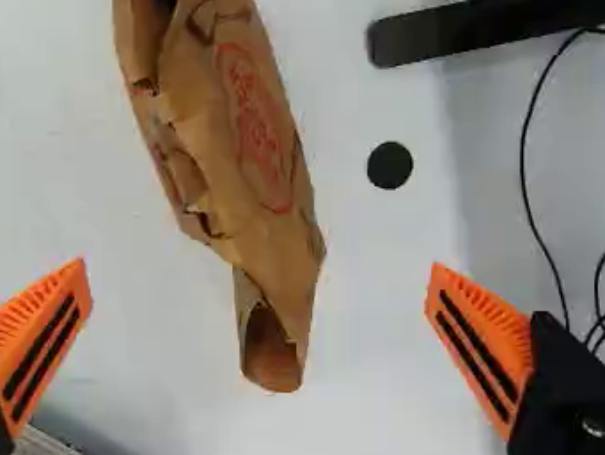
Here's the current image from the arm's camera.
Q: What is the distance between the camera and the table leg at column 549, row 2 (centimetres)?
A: Around 52.4 cm.
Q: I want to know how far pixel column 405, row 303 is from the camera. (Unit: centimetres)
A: Around 72.8 cm.
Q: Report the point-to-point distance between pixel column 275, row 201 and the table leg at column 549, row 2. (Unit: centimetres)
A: Around 42.9 cm.
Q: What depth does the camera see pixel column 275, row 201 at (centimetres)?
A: Around 40.9 cm.
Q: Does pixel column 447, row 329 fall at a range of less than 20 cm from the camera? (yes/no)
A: Yes.
